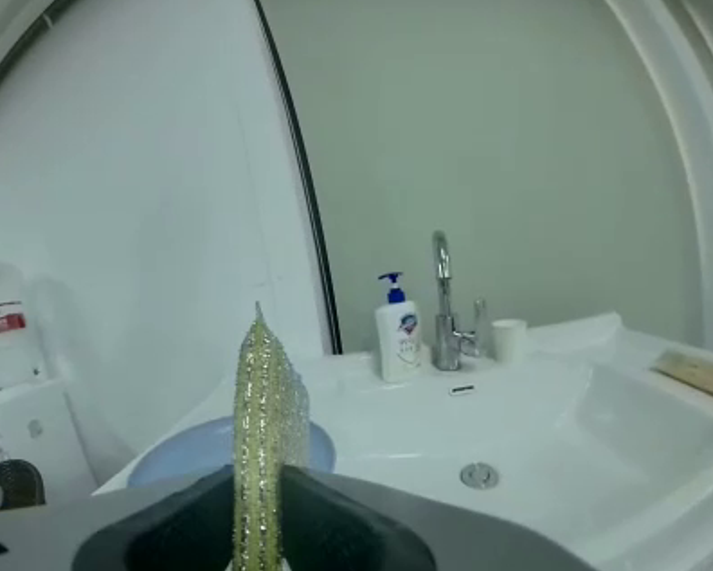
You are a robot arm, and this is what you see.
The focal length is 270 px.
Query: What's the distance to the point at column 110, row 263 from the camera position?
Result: Roughly 59.0 cm.
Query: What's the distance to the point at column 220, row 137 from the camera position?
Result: Roughly 59.8 cm.
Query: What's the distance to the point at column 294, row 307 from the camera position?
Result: Roughly 60.1 cm.
